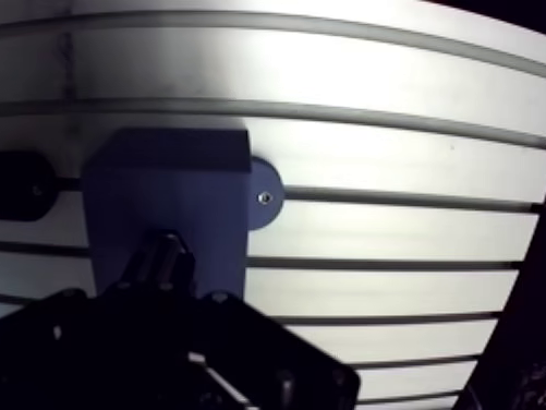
What's the distance between the screw near [264, 197] and point [317, 252]?
A. 3.7 inches B. 2.2 inches
=> B
Checking: how far is the screw near [264, 197] from my camera right now?
A. 9.5 inches B. 4.9 inches
=> A
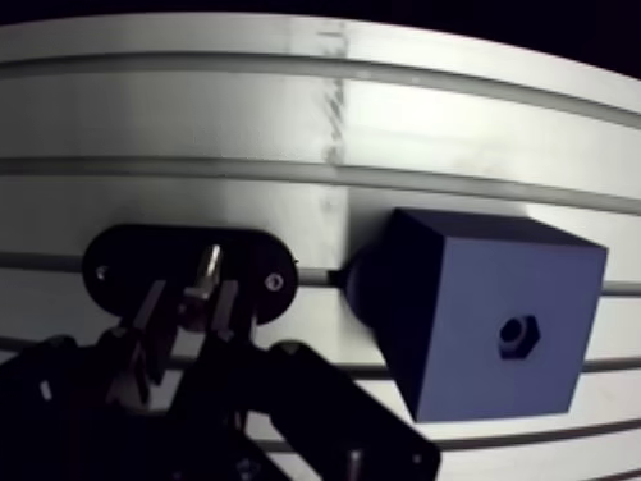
What's the distance between point [550, 147] and the blue block near [485, 314]?
A. 8.4 inches B. 2.4 inches C. 4.5 inches
=> C
Checking: how far is point [31, 303] from my camera right now?
A. 8.9 inches B. 5.9 inches
=> A
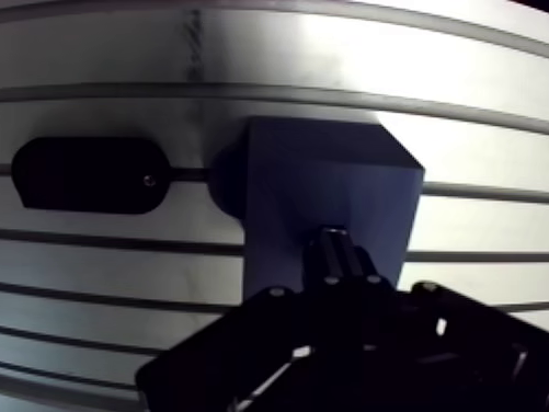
What's the distance between the black oval holder near [87, 175] and the blue block near [328, 181]?
A. 3.0 inches B. 5.5 inches
=> B
Checking: how far is the slotted table near [475, 67] from my camera right now?
A. 8.5 inches B. 15.0 inches C. 26.5 inches
=> A
